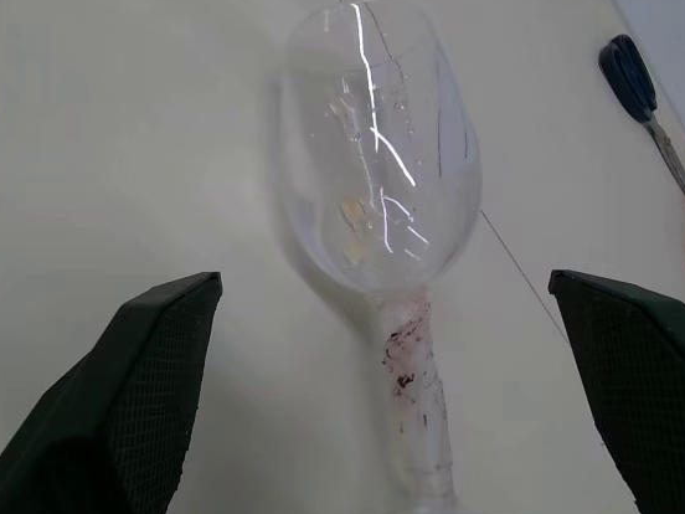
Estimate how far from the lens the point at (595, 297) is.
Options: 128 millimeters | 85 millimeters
85 millimeters
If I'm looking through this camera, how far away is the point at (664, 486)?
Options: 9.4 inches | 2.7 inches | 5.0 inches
2.7 inches
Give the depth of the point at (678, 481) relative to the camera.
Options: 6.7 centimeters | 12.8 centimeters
6.7 centimeters
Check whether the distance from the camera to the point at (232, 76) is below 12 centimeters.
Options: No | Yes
No
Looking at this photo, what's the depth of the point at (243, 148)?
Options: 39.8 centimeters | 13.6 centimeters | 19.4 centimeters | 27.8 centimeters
19.4 centimeters
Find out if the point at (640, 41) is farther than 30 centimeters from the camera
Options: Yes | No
Yes
